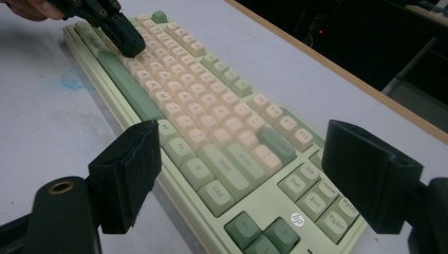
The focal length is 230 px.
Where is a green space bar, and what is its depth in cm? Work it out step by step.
Pixel: (148, 112)
Edges: (121, 92), (135, 81)
Apparent span = √((135 - 121)² + (92 - 81)²) = 18 px
True span ≈ 1.7 cm
Depth = focal length · true span / apparent span = 230 · 1.7 / 18 = 21.7 cm
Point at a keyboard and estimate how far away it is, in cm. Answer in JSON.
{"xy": [260, 203], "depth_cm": 17.0}
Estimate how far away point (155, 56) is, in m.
0.268
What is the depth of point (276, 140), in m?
0.207
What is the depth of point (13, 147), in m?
0.177
